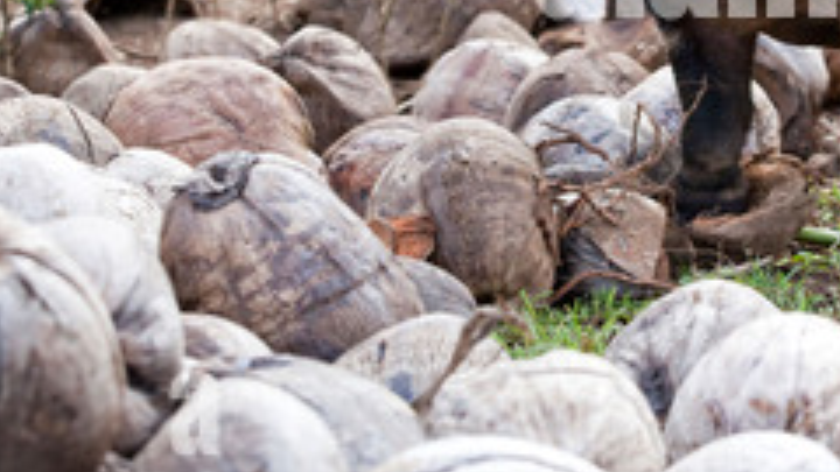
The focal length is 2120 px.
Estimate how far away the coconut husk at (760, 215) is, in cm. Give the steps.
Edges: (697, 251), (794, 159)
True size ≈ 28.5 cm
Size in pixels = √((794 − 697)² + (251 − 159)²) = 134 px
Depth = focal length × true size / size in pixels = 2120 × 28.5 / 134 = 450.9 cm
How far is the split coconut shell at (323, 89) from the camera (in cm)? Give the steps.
Edges: (301, 28), (358, 126)
True size ≈ 25.3 cm
Size in pixels = √((358 − 301)² + (126 − 28)²) = 113 px
Depth = focal length × true size / size in pixels = 2120 × 25.3 / 113 = 474.7 cm
